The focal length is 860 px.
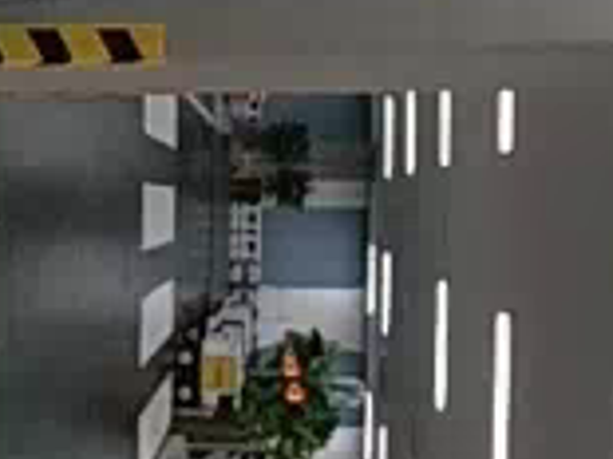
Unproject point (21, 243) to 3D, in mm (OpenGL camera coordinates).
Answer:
(-1225, -63, -3553)

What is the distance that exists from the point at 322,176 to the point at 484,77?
30.557 ft

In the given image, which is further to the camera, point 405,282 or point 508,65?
point 405,282

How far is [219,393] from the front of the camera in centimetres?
905.2

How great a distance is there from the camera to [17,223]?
3499 mm

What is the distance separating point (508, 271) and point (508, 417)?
1.03m

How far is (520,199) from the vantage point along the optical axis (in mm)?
6321

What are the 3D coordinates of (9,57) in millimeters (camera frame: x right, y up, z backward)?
(-787, 460, -2170)

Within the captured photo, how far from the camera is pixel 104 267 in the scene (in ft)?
17.73

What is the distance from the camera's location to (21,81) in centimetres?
255.2

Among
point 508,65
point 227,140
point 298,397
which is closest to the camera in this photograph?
point 508,65

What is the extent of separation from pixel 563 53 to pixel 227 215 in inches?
395.34

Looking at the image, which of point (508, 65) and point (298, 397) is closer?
point (508, 65)

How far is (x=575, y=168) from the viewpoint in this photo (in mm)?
5159

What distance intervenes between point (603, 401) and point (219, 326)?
5.55m

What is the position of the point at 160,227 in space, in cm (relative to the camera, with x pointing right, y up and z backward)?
(-134.7, 1.8, -776.5)

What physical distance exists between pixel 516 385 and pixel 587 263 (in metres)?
1.64

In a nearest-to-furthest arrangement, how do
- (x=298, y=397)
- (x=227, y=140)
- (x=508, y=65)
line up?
(x=508, y=65) → (x=298, y=397) → (x=227, y=140)

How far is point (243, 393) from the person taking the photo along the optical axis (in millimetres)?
9575

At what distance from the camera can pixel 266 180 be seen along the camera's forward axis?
11997 millimetres

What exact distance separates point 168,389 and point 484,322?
319.9cm

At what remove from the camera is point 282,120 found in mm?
11977
